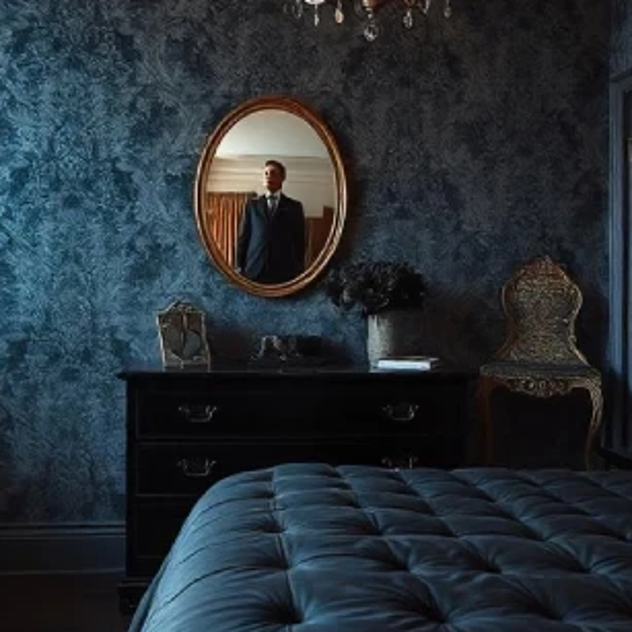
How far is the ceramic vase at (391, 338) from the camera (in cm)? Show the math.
Edges: (375, 314), (375, 367)
True size: about 21.4 cm
Size in the image = 367 - 314 = 53 px
Focal length: about 950 px
Depth = focal length * true size / size in the image = 950 * 21.4 / 53 = 383.6 cm
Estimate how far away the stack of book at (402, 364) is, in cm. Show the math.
Edges: (373, 364), (440, 363)
True size: about 25.9 cm
Size in the image = sqrt((440 - 373)^2 + (364 - 363)^2) = 67 px
Depth = focal length * true size / size in the image = 950 * 25.9 / 67 = 367.2 cm
